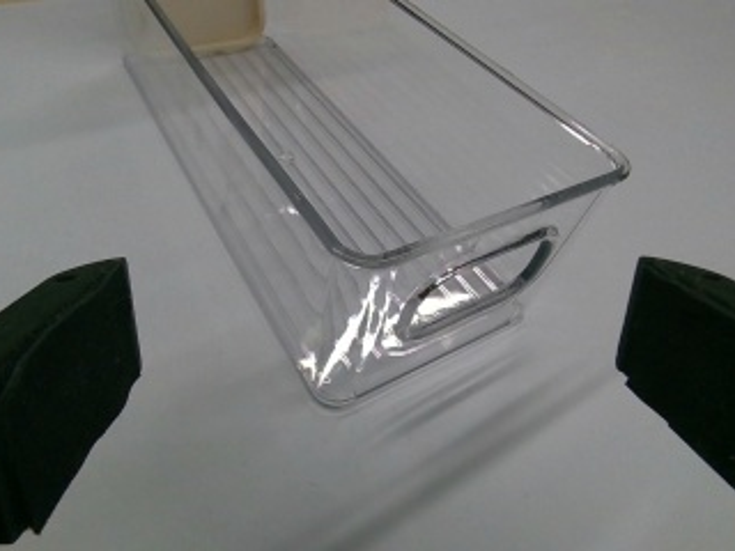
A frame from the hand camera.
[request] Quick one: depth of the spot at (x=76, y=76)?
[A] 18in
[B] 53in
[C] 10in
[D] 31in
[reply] [C]
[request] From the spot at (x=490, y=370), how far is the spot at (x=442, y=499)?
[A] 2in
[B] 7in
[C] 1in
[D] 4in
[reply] [A]
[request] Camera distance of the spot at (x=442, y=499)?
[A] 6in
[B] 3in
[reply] [A]
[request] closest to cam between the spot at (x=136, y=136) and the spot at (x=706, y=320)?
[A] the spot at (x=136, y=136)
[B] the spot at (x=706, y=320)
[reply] [B]
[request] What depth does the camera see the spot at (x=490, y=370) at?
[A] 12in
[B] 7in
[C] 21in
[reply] [B]
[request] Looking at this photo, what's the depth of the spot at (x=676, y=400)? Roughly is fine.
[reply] 3in
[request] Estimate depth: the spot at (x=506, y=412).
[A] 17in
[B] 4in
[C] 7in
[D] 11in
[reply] [C]
